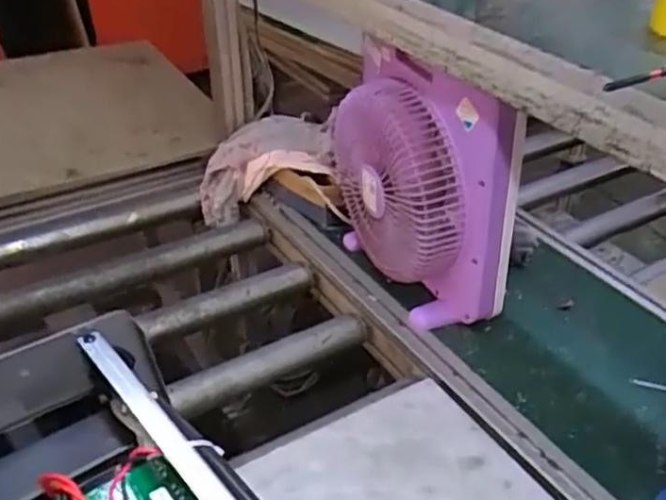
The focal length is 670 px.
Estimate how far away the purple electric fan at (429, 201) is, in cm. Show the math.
Edges: (419, 63), (419, 330)
Real size ~ 35.8 cm
Apparent size = 330 - 63 = 267 px
Distance = focal length * real size / apparent size = 670 * 35.8 / 267 = 89.8 cm
